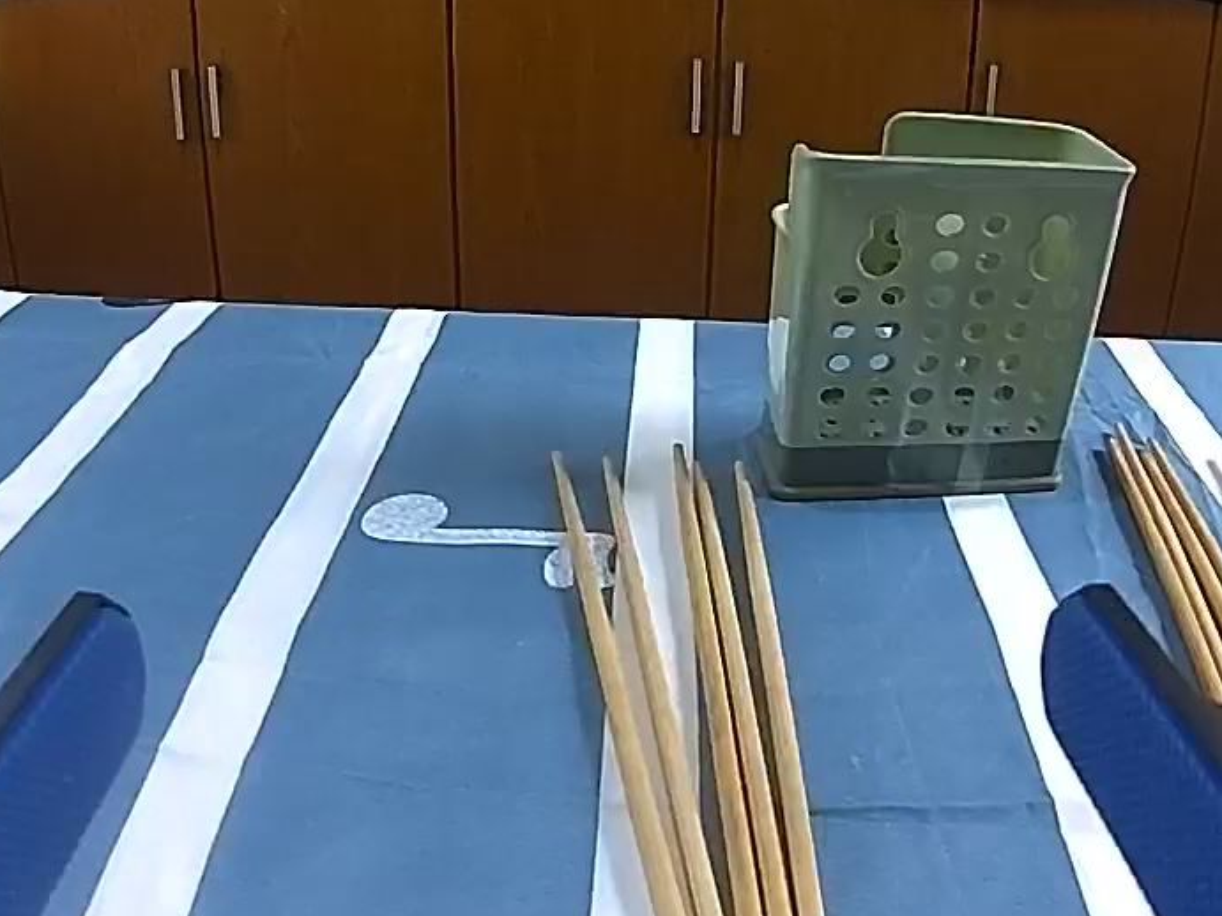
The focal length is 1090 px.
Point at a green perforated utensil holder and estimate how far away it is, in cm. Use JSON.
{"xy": [936, 329], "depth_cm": 40.2}
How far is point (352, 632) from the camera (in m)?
0.347
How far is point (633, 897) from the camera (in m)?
0.250
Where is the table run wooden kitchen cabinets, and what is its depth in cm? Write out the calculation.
Location: (568, 138)
Opposite edges: (455, 142), (702, 142)
Apparent size = 702 - 455 = 247 px
Real size ≈ 35.8 cm
Distance = focal length * real size / apparent size = 1090 * 35.8 / 247 = 158.0 cm
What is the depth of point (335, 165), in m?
1.565
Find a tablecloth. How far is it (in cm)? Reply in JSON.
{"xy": [69, 564], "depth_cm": 36.8}
